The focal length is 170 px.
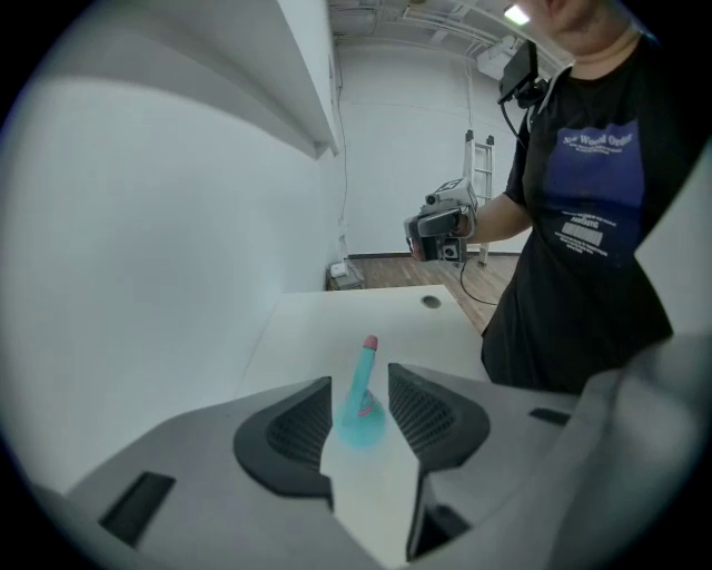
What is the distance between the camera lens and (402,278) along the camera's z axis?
204.0 centimetres

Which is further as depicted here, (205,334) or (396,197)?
(396,197)

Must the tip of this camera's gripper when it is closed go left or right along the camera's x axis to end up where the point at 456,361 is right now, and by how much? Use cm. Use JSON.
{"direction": "right", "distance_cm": 22.6}

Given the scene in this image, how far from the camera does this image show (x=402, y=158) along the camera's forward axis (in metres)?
1.79

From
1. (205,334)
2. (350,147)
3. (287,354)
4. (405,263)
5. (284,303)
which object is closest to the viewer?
(205,334)

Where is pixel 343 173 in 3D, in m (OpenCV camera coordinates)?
(-0.191, -1.376, 1.849)

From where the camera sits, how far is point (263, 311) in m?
0.43

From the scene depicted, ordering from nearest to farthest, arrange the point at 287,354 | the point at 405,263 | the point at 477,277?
the point at 287,354 < the point at 477,277 < the point at 405,263

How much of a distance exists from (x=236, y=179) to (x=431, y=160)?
2385 mm

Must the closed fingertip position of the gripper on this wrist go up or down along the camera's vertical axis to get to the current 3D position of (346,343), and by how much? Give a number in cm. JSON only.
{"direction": "down", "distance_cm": 9.7}

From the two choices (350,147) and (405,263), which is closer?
(350,147)

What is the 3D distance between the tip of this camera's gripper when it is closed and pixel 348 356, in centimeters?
29.8

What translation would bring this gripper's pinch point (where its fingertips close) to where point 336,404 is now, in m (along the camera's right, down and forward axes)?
(-0.051, 0.181, 0.176)

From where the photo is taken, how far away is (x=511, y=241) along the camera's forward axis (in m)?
2.27

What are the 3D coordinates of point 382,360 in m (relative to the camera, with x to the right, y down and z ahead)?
(0.055, 0.177, 0.370)

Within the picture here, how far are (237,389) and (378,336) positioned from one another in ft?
1.16

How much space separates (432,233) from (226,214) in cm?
39.4

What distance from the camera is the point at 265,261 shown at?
1.506ft

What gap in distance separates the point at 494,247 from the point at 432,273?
1384mm

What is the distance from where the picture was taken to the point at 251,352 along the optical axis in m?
0.36

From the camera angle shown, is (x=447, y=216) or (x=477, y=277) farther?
(x=477, y=277)

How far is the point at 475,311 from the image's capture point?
148.4cm

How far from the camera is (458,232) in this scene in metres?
0.28

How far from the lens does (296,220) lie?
0.75m

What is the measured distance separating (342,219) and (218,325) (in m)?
2.07

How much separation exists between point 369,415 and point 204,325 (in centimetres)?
29.7

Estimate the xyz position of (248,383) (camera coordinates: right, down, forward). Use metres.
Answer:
(-0.247, 0.223, 0.306)
